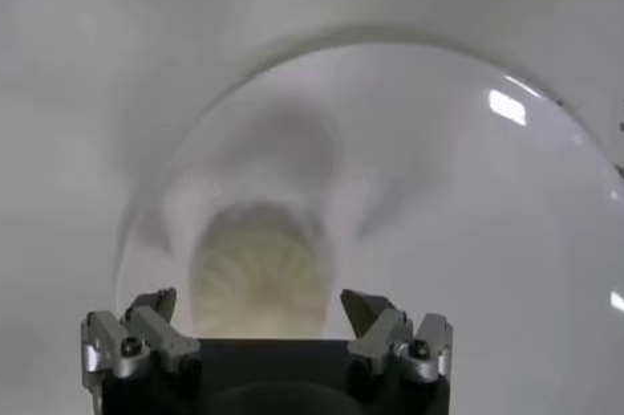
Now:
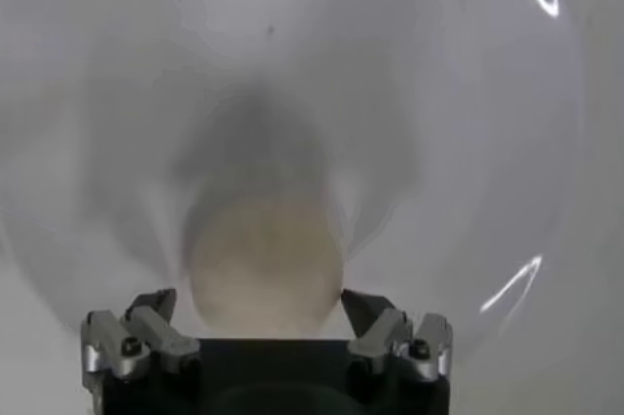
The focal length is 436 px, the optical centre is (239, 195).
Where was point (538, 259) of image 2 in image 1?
out of view
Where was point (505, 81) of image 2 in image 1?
[584, 283]
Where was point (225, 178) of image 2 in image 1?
hidden
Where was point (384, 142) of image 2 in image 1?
[461, 330]
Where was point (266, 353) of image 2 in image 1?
on the gripper
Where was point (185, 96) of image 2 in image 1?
[282, 275]
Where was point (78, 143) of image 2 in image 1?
[187, 310]
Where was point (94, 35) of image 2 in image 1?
[212, 220]
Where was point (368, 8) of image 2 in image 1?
[454, 208]
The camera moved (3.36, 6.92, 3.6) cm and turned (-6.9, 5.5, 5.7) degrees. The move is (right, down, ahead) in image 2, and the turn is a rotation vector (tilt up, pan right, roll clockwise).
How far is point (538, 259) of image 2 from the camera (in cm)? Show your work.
Match in image 1: out of view, so can't triangulate
Estimated depth ≈ 27.6 cm
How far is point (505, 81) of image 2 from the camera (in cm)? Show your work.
Match in image 1: (584, 283)
Lens distortion: small
Corrected for the turn = (584, 283) rotated by (6.9, -5.5, -5.7) degrees = (521, 196)
Disparity in y = 196 − 81 = 115 px
Pixels from centre = 196 − 195 = 1 px
Depth = (focal length × move down − pixels from centre × move ahead) / disparity = (436 × 6.92 − 1 × 3.6) / 115 = (3017.12 − 3.6) / 115 = 3013.52 / 115 = 26.2 cm
